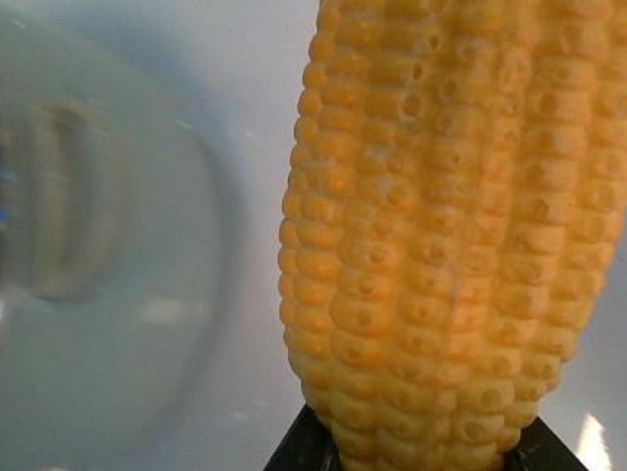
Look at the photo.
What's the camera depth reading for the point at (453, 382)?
The scene depth at the point at (453, 382) is 68 mm.
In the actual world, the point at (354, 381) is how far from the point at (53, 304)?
The segment joining the point at (354, 381) and the point at (53, 304) has a length of 181 mm.
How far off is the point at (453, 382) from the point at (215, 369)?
The estimated distance from the point at (453, 382) to the point at (215, 369) is 268 mm.
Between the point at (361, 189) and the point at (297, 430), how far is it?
The direct distance between the point at (297, 430) and the point at (361, 189) works out to 32 mm.
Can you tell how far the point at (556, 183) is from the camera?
The point at (556, 183) appears at a camera distance of 66 mm.
